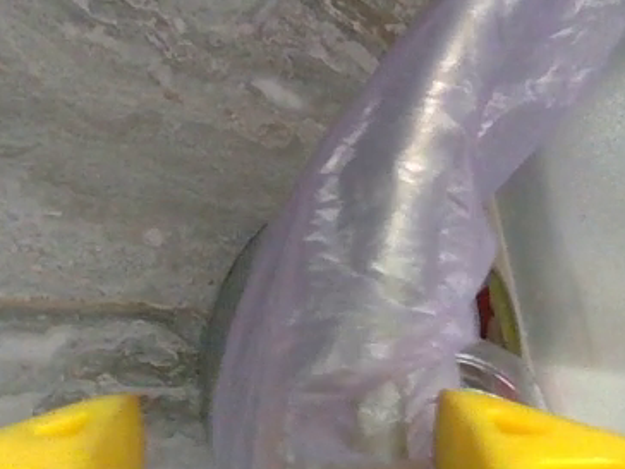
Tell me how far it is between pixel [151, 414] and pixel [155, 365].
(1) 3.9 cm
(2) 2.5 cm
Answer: 2
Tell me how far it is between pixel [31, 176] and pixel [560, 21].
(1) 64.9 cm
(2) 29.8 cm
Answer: 2
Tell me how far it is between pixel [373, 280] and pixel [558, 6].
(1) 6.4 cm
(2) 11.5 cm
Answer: 1
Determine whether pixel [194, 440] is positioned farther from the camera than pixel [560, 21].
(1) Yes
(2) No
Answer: 1
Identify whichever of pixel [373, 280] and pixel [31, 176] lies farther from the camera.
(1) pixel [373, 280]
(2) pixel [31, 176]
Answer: 2
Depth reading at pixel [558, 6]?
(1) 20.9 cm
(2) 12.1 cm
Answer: 2
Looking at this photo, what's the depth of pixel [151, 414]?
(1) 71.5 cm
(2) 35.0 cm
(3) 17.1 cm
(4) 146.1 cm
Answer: 2
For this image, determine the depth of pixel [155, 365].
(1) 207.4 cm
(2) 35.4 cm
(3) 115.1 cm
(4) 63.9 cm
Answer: 2
